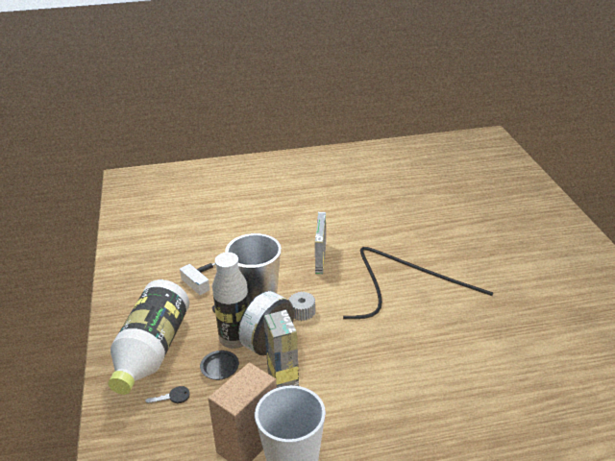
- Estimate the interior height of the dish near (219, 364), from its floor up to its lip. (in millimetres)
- 6 mm
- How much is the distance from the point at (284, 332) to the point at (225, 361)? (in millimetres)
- 152 mm
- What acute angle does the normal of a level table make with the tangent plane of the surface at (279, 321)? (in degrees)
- 90°
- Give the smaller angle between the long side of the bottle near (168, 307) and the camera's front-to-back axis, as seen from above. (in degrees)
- 12°
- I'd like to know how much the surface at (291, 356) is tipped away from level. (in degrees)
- 90°
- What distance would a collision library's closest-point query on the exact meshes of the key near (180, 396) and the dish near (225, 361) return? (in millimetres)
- 28 mm
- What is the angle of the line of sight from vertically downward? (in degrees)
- 55°
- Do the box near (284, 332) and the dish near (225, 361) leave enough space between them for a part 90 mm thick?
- No
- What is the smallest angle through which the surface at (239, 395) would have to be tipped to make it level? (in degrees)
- 0°
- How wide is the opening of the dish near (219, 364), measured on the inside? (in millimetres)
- 45 mm
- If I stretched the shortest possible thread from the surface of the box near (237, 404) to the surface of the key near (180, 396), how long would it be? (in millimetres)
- 88 mm
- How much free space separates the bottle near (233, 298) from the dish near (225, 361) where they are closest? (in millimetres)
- 13 mm
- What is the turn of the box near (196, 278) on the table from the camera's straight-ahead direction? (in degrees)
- 40°
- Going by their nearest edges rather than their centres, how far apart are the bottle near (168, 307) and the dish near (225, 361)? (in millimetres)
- 48 mm
